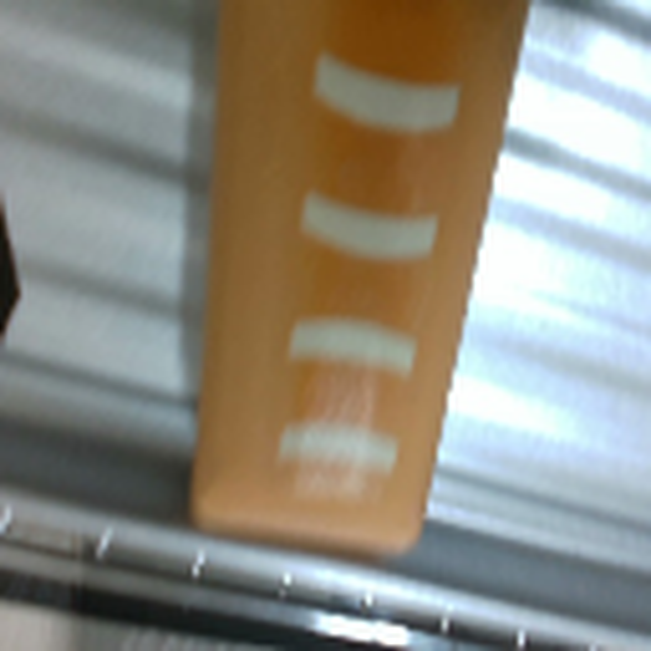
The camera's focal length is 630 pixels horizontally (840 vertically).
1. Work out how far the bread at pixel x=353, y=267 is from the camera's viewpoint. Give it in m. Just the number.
0.098
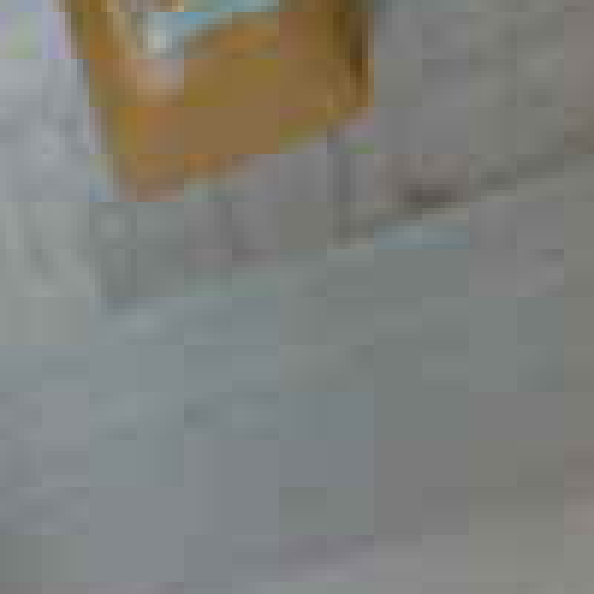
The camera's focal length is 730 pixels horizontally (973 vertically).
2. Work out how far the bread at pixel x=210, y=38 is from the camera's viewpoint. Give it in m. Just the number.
0.103
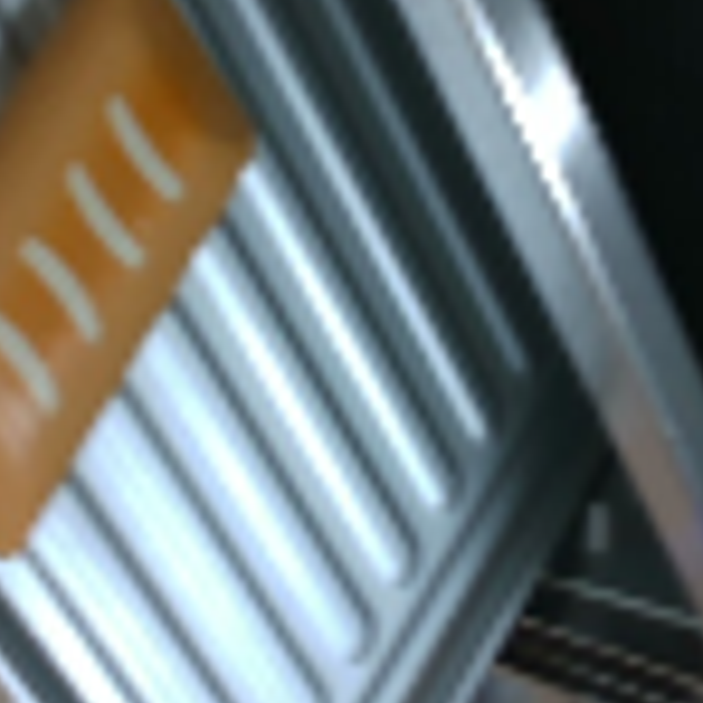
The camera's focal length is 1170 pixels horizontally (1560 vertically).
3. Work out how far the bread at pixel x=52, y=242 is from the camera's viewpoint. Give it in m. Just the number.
0.262
